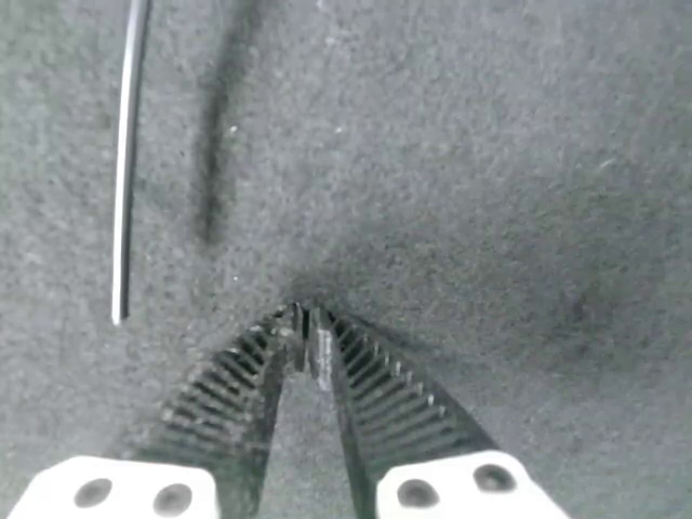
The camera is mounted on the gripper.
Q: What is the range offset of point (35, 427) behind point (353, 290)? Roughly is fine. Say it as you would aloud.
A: two centimetres
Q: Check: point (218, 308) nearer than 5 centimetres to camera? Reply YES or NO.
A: NO
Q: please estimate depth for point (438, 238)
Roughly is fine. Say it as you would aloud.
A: eleven centimetres
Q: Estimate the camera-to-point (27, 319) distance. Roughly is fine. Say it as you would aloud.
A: thirteen centimetres
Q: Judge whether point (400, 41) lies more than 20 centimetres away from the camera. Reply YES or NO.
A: NO
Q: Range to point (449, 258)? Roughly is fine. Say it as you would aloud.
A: eleven centimetres
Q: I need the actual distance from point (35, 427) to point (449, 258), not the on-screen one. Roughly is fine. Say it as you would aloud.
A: twelve centimetres
